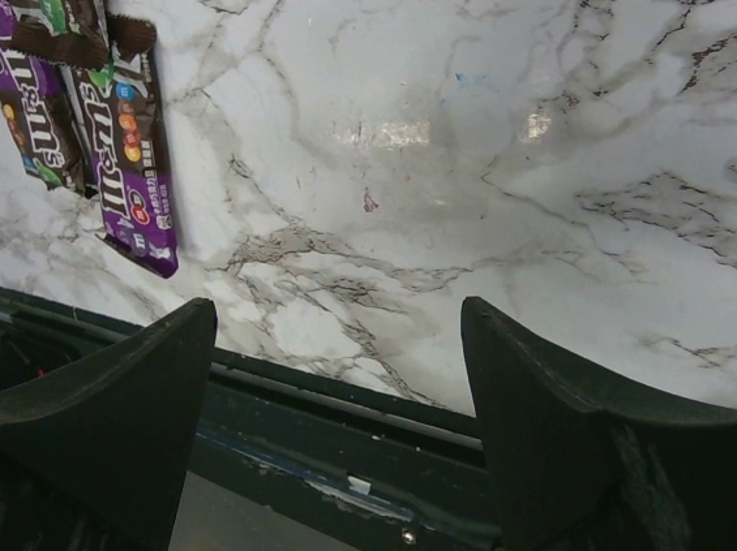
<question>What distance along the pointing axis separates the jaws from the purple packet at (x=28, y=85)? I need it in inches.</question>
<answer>6.2</answer>
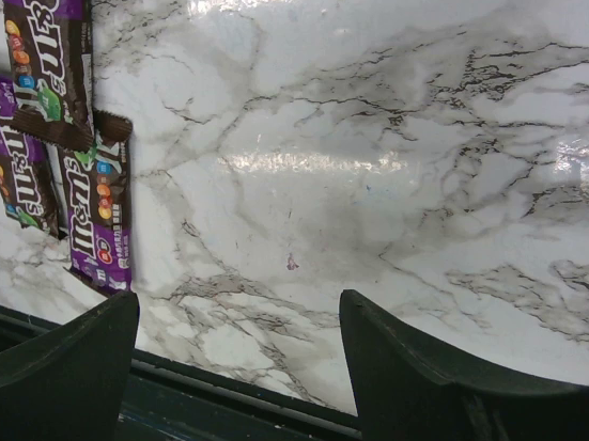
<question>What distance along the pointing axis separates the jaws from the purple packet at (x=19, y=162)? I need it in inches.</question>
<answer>5.9</answer>
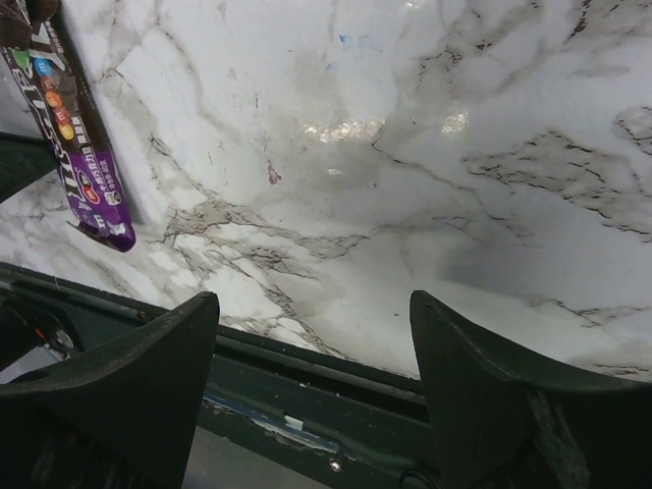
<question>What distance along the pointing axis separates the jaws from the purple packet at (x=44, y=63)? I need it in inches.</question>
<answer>4.2</answer>
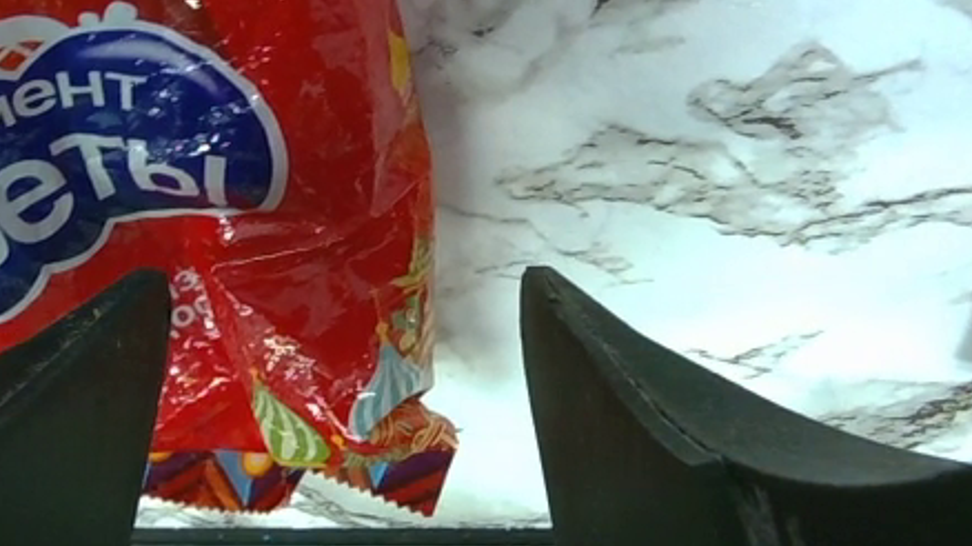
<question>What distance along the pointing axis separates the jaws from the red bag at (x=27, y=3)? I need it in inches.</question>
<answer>0.5</answer>
